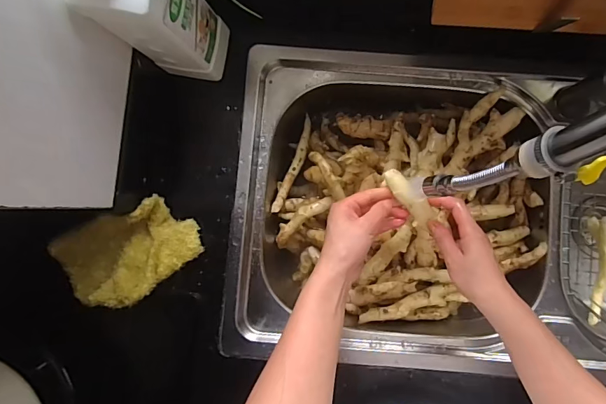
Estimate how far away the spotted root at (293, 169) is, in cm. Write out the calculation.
Endpoints: (310, 119), (273, 213)
True span ≈ 15.5 cm
Apparent span = sqrt((310 - 273)^2 + (213 - 119)^2) = 101 px
Focal length ≈ 410 px
Distance = focal length * true span / apparent span = 410 * 15.5 / 101 = 62.9 cm
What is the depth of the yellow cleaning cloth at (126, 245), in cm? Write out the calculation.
Endpoints: (74, 295), (196, 223)
True span ≈ 17.9 cm
Apparent span = sqrt((196 - 74)^2 + (295 - 223)^2) = 142 px
Distance = focal length * true span / apparent span = 410 * 17.9 / 142 = 51.7 cm
